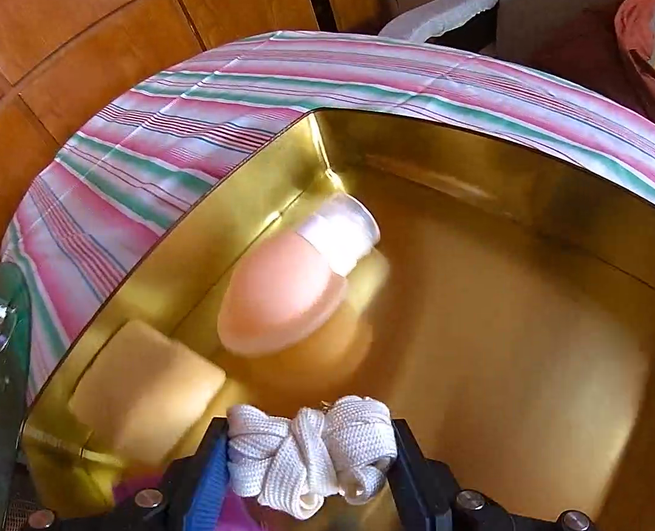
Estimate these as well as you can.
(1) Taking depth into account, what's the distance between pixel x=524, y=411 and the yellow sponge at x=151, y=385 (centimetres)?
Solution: Pixel x=524, y=411 and the yellow sponge at x=151, y=385 are 17 centimetres apart.
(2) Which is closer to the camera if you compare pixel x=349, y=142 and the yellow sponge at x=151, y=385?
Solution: Of pixel x=349, y=142 and the yellow sponge at x=151, y=385, nearest the camera position is the yellow sponge at x=151, y=385.
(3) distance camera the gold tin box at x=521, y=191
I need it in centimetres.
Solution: From the viewpoint of this photo, the gold tin box at x=521, y=191 is 19 centimetres away.
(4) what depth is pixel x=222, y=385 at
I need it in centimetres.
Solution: In camera coordinates, pixel x=222, y=385 has a depth of 19 centimetres.
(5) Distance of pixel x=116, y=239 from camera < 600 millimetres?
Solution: Yes.
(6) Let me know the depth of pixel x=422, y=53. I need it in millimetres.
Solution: Pixel x=422, y=53 appears at a camera distance of 381 millimetres.
